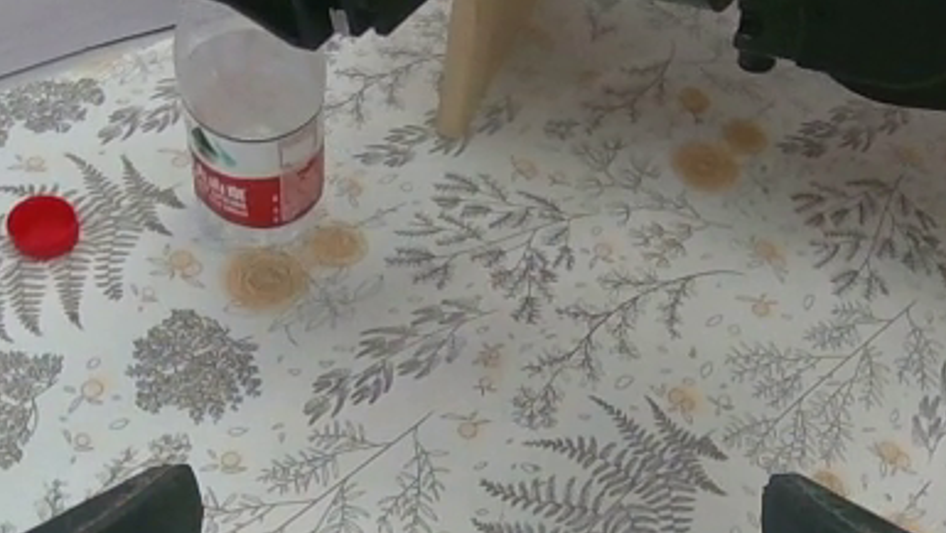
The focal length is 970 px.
Does the red label appear to the left or to the right of the red cap at (x=45, y=227) in the frame?
right
i'm wondering: would 0.57 meters forward leave the fingertips short of the red cap at (x=45, y=227)?
No
